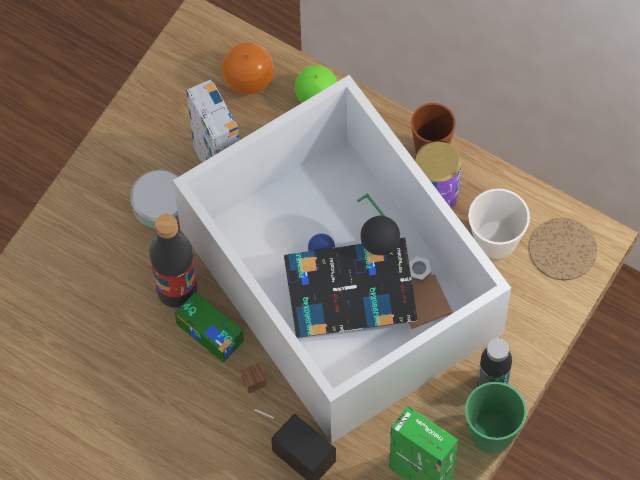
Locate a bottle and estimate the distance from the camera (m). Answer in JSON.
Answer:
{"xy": [172, 263], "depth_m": 3.412}

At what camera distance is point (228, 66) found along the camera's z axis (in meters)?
3.639

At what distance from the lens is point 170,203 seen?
3577 mm

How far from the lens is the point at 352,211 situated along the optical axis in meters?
3.604

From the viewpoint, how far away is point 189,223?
138.14 inches

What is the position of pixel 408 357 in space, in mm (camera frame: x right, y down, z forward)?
(121, 161, 3351)

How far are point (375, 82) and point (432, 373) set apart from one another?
1.094 meters

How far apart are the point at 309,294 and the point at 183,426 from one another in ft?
0.856

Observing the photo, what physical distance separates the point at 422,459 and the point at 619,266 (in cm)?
47.4

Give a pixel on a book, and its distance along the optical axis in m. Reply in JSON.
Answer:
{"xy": [349, 289], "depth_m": 3.502}

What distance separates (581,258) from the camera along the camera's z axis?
11.709 feet

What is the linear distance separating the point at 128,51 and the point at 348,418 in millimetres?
1484

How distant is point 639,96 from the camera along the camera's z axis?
12.960ft

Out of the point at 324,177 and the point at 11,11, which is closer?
the point at 324,177

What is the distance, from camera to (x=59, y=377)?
3507mm

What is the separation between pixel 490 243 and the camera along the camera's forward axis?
3.497m

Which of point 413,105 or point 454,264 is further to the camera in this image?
point 413,105

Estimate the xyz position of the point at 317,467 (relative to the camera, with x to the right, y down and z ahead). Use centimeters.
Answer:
(-0.3, 31.5, 338.5)

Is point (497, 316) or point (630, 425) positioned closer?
point (497, 316)
